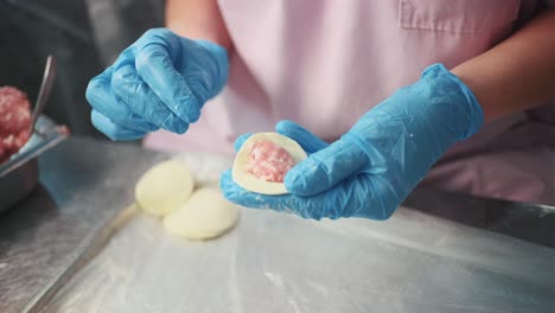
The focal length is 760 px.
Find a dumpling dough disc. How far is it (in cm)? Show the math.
Location: (202, 216)
Edge pixels: (164, 225), (237, 208)
Size in pixels = √((237 − 164)² + (225 − 208)²) = 75 px
Physical size ≈ 7.1 cm
Distance = focal length × physical size ÷ size in pixels = 760 × 7.1 ÷ 75 = 71.9 cm
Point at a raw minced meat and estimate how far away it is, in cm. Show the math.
Location: (268, 161)
Edge pixels: (248, 147), (287, 171)
Size in pixels = √((287 − 248)² + (171 − 147)²) = 46 px
Physical size ≈ 3.7 cm
Distance = focal length × physical size ÷ size in pixels = 760 × 3.7 ÷ 46 = 61.1 cm
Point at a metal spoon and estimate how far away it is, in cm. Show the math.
Location: (44, 89)
Edge pixels: (31, 132), (53, 57)
Size in pixels = √((53 − 31)² + (132 − 57)²) = 78 px
Physical size ≈ 7.6 cm
Distance = focal length × physical size ÷ size in pixels = 760 × 7.6 ÷ 78 = 74.1 cm
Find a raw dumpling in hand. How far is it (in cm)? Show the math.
Location: (266, 163)
Edge pixels: (236, 183), (295, 142)
Size in pixels = √((295 − 236)² + (183 − 142)²) = 72 px
Physical size ≈ 5.8 cm
Distance = focal length × physical size ÷ size in pixels = 760 × 5.8 ÷ 72 = 61.2 cm
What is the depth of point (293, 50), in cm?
70.4
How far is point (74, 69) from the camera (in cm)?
95.1
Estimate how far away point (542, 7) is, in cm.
66.2
